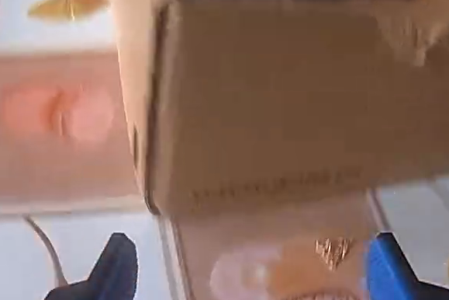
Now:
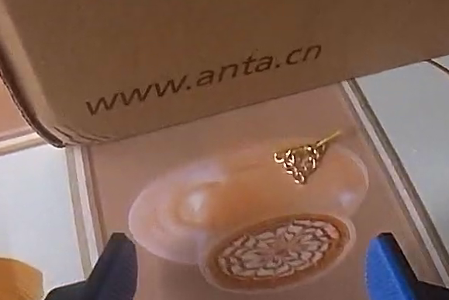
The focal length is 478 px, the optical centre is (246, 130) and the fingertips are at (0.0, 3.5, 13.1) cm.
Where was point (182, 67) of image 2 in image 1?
[267, 176]
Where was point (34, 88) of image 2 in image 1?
[163, 180]
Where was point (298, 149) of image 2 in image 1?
[334, 241]
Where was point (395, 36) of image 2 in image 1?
[412, 163]
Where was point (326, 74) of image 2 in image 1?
[358, 185]
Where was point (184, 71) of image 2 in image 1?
[267, 179]
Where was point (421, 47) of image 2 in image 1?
[427, 169]
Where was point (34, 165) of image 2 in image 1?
[132, 227]
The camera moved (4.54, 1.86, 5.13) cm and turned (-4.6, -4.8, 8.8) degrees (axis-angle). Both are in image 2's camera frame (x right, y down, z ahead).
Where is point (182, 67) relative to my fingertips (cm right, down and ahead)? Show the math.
Same point in image 1: (267, 176)
Lens distortion: small
Corrected for the turn = (267, 176) rotated by (4.6, 4.8, -8.8) degrees = (311, 131)
Parallax in x = 311 - 182 = 129 px
Pixels from centre = 311 - 246 = 65 px
Depth = (focal length * move right - pixels from centre * move ahead) / parallax = (478 * 4.54 - 65 * 5.13) / 129 = (2170.12 - 333.45) / 129 = 1836.67 / 129 = 14.2 cm
Right of the camera = (x - centre x) * depth / focal length = (182 - 246) * 14.2 / 478 = -1.9 cm
Down from the camera = (y - centre y) * depth / focal length = (67 - 130) * 14.2 / 478 = -1.9 cm
From the fingertips = (right, down, depth) - fingertips = (-1.9, -1.9, 14.2) - (0.0, 3.5, 13.1) = (-1.9, -5.4, 1.1) cm
Would the fingertips close on that exact spot? no
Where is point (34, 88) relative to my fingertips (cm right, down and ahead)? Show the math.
Same point in image 1: (163, 180)
Lens distortion: too large to triangulate
Depth: about 12.4 cm
Right of the camera: about -5.9 cm
Down from the camera: about -1.2 cm
From the fingertips = (right, down, depth) - fingertips = (-5.9, -1.2, 12.4) - (0.0, 3.5, 13.1) = (-5.9, -4.7, -0.7) cm
Would the fingertips close on that exact spot? no
